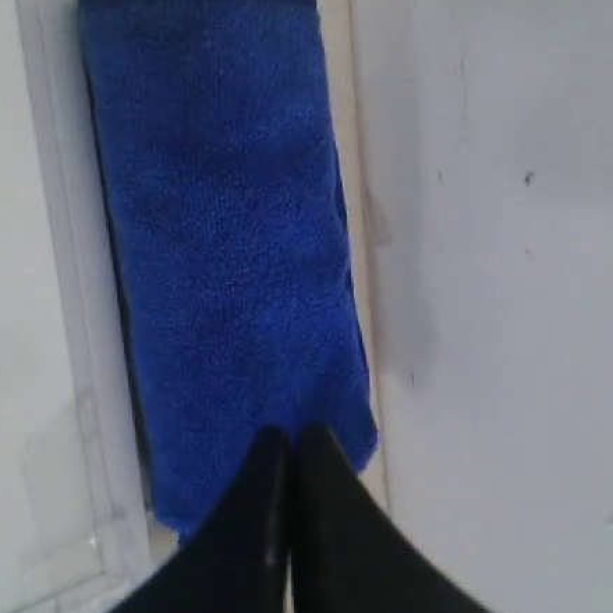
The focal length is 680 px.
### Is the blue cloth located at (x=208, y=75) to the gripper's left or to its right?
Left.

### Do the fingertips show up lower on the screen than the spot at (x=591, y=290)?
Yes.

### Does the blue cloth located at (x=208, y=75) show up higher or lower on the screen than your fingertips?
Higher.

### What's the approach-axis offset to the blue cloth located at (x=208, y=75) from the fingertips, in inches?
2.9 in.

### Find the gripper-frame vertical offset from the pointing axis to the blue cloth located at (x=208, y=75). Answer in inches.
2.5 in up.

